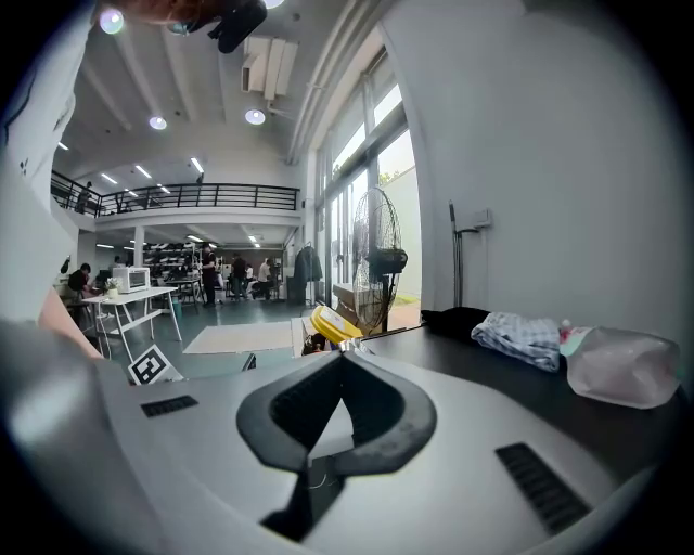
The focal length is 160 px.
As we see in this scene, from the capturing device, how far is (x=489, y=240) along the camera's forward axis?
2.004 ft

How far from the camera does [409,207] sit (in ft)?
5.12

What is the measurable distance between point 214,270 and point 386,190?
4773 millimetres

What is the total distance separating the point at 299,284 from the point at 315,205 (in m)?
2.48

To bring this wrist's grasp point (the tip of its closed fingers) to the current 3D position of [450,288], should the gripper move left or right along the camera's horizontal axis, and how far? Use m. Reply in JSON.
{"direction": "right", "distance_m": 0.591}

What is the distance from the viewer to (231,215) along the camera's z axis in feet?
15.69

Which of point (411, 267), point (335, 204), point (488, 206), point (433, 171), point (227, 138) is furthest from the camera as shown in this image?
point (227, 138)

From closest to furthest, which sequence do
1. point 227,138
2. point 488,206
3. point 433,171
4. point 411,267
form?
1. point 488,206
2. point 433,171
3. point 411,267
4. point 227,138

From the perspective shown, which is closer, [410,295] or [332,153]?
[410,295]

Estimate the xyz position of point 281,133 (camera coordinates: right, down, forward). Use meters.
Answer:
(-2.357, -5.183, 4.777)

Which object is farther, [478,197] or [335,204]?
[335,204]

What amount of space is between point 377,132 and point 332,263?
8.736 feet

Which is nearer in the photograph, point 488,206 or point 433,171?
point 488,206

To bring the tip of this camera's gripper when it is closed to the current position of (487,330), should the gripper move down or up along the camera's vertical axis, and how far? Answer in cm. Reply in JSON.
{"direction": "down", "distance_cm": 6.2}

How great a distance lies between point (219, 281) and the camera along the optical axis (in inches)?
162.80

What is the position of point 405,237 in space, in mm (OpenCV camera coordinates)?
(642, -370, 1658)

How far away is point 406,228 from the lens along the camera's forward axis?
162.9cm

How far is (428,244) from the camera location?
0.93m

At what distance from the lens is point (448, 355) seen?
0.26 m

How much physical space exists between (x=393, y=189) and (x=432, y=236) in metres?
1.15

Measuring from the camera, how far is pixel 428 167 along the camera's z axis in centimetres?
88.0

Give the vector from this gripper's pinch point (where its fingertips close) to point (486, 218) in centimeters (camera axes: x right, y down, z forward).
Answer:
(68.1, -31.1, 50.5)

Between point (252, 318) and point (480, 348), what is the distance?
3.80m

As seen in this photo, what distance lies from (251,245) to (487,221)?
6876 mm

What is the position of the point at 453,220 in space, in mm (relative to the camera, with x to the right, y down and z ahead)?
(574, -274, 745)

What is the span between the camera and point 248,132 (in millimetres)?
4385

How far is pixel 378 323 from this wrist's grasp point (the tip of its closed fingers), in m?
0.96
